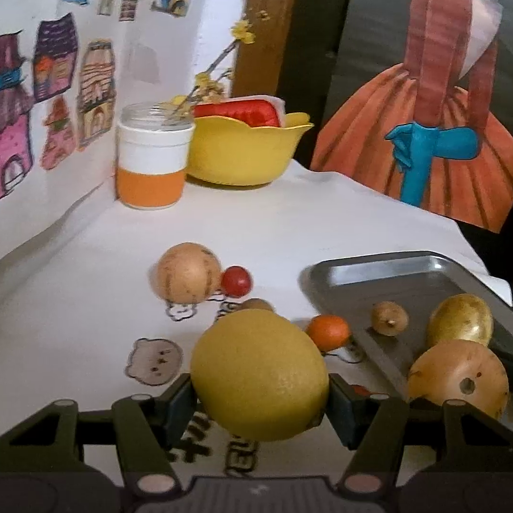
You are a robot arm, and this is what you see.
more distant: the orange skirt at column 476, row 190 or the brown fruit at column 458, row 368 = The orange skirt.
the lemon at column 257, row 372 physical width = 5.4 centimetres.
distance between the red cherry tomato at column 236, row 280 and the orange skirt at column 476, row 190 = 84.2 centimetres.
